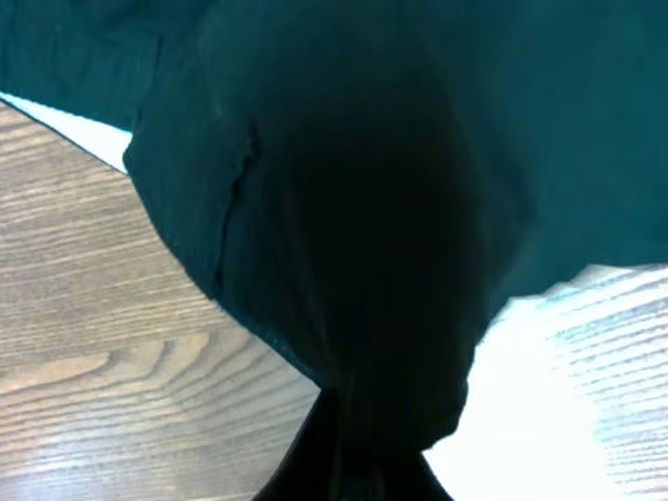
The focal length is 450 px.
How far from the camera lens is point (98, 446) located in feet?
1.033

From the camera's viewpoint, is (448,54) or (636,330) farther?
(636,330)

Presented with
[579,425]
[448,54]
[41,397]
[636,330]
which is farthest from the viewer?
[41,397]

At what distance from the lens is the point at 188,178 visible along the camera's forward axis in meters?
0.250

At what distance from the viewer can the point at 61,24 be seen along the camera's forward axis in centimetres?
23.1

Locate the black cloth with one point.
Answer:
[356, 209]

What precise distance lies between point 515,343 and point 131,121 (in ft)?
0.799

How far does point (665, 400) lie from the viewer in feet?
0.828

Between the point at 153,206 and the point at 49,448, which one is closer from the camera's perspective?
the point at 153,206

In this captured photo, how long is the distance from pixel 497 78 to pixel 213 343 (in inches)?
8.53

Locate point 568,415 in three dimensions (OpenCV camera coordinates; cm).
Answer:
(14.1, 9.9, 26.3)

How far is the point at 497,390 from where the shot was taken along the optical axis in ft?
0.867

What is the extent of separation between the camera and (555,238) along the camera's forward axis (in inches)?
9.20

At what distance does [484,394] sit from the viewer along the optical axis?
26.6 cm

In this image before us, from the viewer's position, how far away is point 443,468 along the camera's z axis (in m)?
0.286

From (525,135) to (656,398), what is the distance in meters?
0.174

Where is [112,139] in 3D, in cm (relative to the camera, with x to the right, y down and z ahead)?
(-11.9, -5.9, 24.8)

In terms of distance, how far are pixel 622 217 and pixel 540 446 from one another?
148 millimetres
